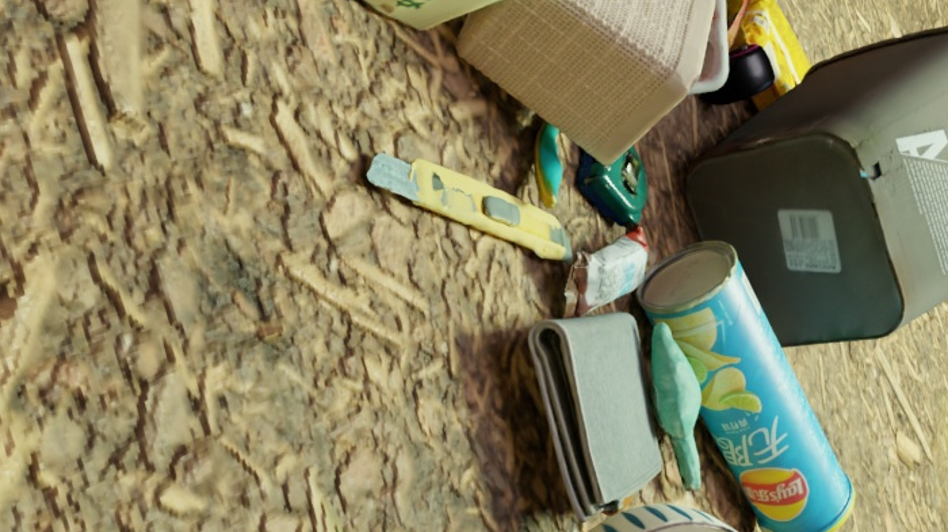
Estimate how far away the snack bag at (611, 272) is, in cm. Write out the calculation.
Edges: (564, 293), (648, 253)
True span across the line of sight ≈ 5.5 cm
Span in the image = √((648 − 564)² + (293 − 253)²) = 93 px
Focal length ≈ 1240 px
Depth = focal length × true span ÷ span in the image = 1240 × 5.5 ÷ 93 = 73.3 cm
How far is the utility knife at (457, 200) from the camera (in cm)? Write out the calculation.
Edges: (369, 162), (572, 247)
True span across the line of sight ≈ 11.5 cm
Span in the image = √((572 − 369)² + (247 − 162)²) = 220 px
Depth = focal length × true span ÷ span in the image = 1240 × 11.5 ÷ 220 = 64.8 cm
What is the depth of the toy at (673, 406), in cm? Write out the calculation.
Edges: (667, 323), (686, 490)
True span across the line of sight ≈ 10.1 cm
Span in the image = √((686 − 667)² + (490 − 323)²) = 168 px
Depth = focal length × true span ÷ span in the image = 1240 × 10.1 ÷ 168 = 74.5 cm
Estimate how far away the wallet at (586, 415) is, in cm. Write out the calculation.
Edges: (570, 317), (619, 508)
True span across the line of sight ≈ 10.7 cm
Span in the image = √((619 − 570)² + (508 − 317)²) = 197 px
Depth = focal length × true span ÷ span in the image = 1240 × 10.7 ÷ 197 = 67.4 cm
